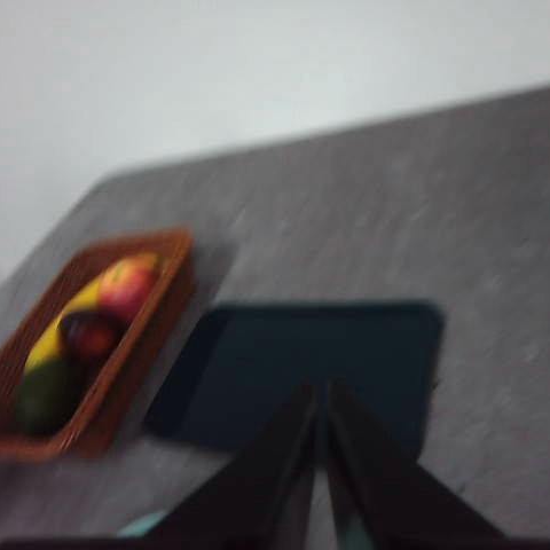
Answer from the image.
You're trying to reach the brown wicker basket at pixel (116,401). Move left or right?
left
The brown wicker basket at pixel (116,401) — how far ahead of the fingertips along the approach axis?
31.9 cm
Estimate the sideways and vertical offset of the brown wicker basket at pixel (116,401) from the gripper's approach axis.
left by 19.6 cm; down by 22.5 cm
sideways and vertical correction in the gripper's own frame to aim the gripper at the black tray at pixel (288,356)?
left by 2.9 cm; down by 18.1 cm
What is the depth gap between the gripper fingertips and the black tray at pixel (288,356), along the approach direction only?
32.6 cm
